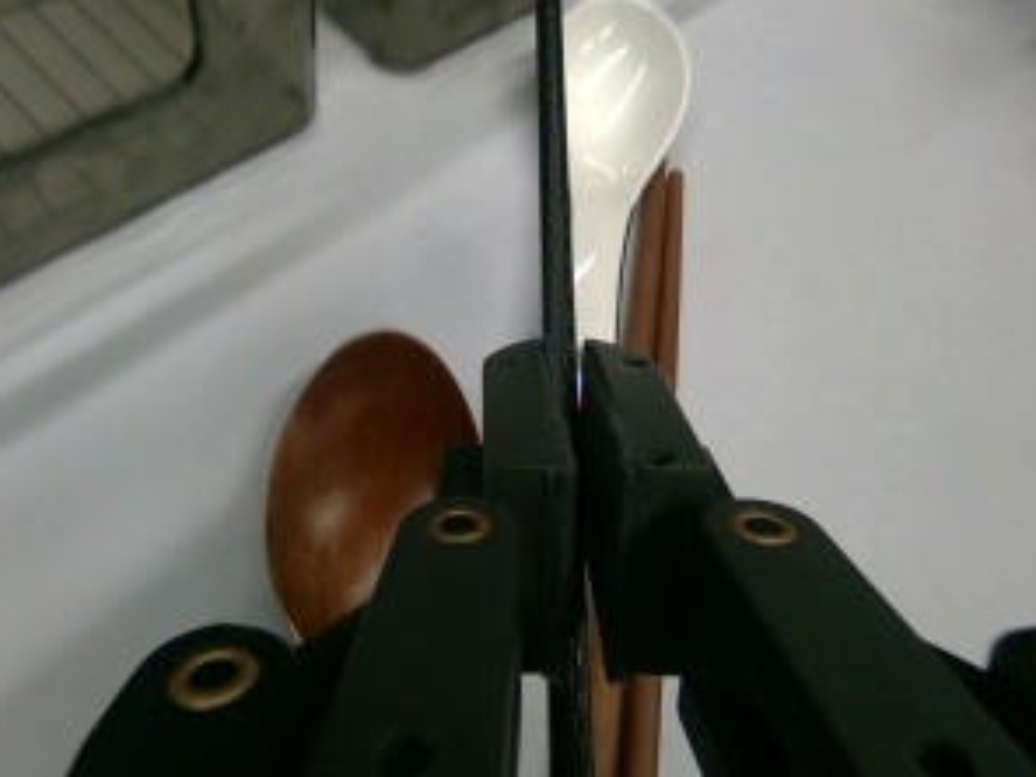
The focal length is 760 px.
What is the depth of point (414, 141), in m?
0.206
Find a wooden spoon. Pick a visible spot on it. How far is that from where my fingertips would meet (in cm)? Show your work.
Where the fingertips would meet: pixel (566, 399), depth ≈ 11.2 cm
Wooden spoon: pixel (379, 411), depth ≈ 14.9 cm
Ahead = object depth - fingertip depth = 14.9 - 11.2 = 3.7 cm
Right of the fingertips ≈ -3.3 cm
Down from the fingertips ≈ 0.4 cm
Straight-line distance = √(ahead² + right² + down²) = √(3.7² + (-3.3)² + 0.4²) = 5.0 cm
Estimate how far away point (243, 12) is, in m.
0.156
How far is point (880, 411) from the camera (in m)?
0.192
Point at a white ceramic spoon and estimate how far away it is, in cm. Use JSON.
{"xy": [624, 40], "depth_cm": 21.5}
